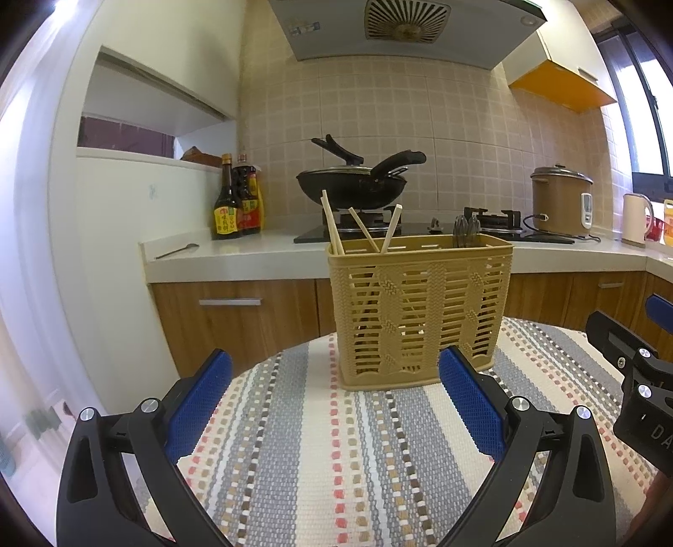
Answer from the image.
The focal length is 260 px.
What distance separates the black wok @ (353, 185) from the camera? Reply in plain English. Answer: Looking through the camera, the black wok @ (353, 185) is about 58.3 cm away.
I'd like the distance from the camera to the spot at pixel (295, 429). Reply in plain English. Answer: The distance between the lens and the spot at pixel (295, 429) is 20.4 cm.
Which object lies further away from the lens, the striped woven cloth @ (337, 453) or the tan slatted plastic utensil basket @ (421, 311)? Reply in plain English. Answer: Between the striped woven cloth @ (337, 453) and the tan slatted plastic utensil basket @ (421, 311), the greater distance from the camera belongs to the tan slatted plastic utensil basket.
